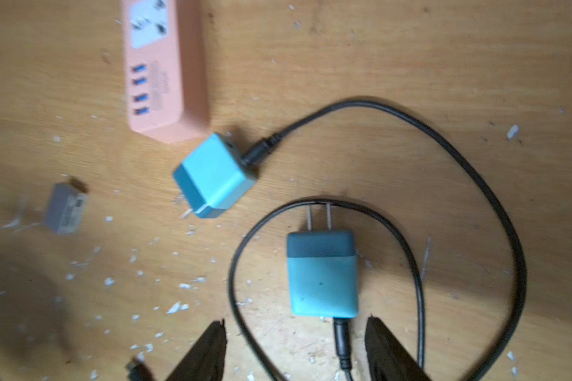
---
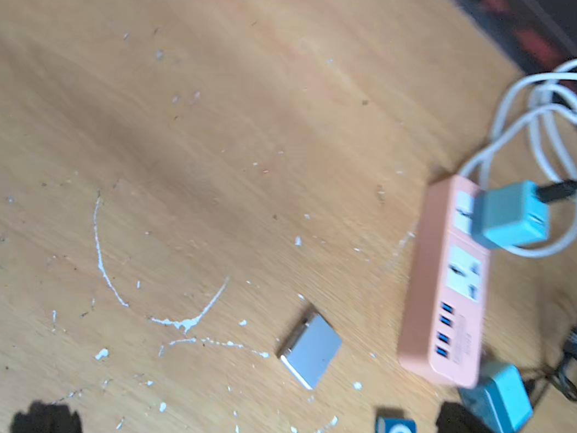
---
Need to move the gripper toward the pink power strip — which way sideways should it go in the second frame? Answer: Right.
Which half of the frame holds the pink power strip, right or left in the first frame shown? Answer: Left.
